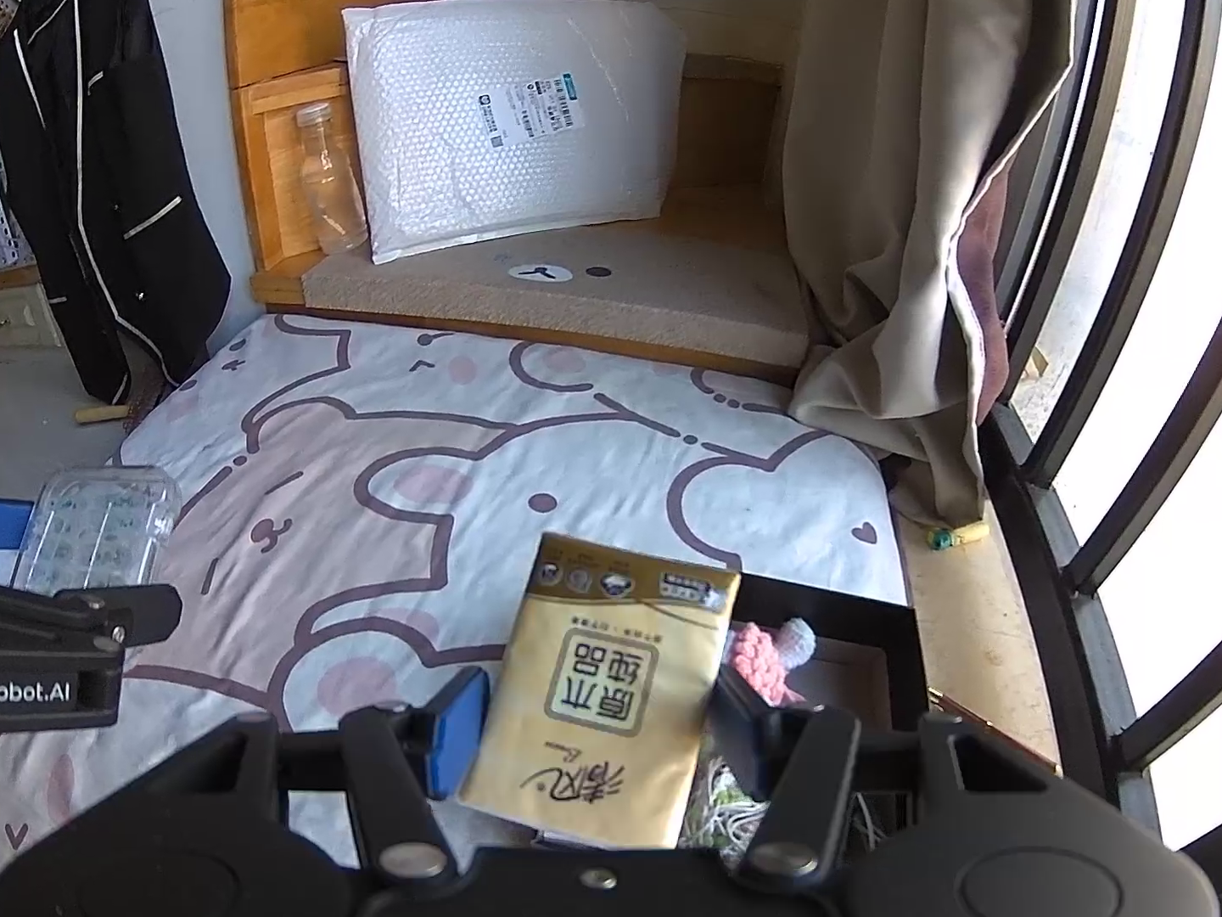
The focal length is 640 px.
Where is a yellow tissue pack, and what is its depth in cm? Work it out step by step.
Pixel: (587, 751)
Endpoints: (502, 670), (703, 718)
Span in the image = sqrt((703 - 502)^2 + (718 - 670)^2) = 207 px
Real span: about 4.4 cm
Depth = focal length * real span / span in the image = 640 * 4.4 / 207 = 13.6 cm
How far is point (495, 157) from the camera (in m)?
0.640
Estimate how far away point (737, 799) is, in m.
0.304
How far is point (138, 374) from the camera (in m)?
0.784
